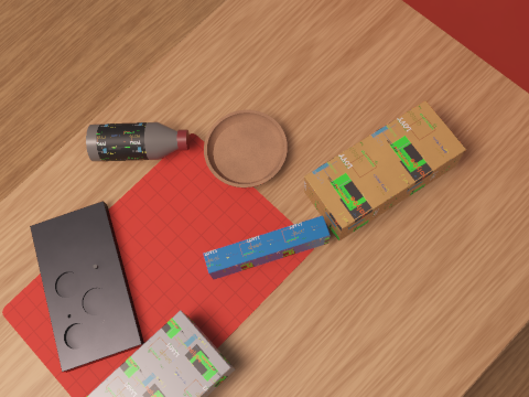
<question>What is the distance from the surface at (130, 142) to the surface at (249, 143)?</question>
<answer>approximately 17.1 cm</answer>
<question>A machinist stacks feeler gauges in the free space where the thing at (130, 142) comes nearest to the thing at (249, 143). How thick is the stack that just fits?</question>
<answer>approximately 2.2 cm</answer>
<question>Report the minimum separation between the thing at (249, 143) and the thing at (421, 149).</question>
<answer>approximately 4.3 cm</answer>
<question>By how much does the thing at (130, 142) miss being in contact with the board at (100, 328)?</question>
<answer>approximately 5.9 cm</answer>
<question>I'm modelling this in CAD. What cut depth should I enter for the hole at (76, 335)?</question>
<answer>approximately 0.9 cm</answer>
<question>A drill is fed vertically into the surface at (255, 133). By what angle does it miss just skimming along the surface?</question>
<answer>approximately 90 degrees</answer>
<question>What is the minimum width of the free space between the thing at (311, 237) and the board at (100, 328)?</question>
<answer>approximately 11.4 cm</answer>
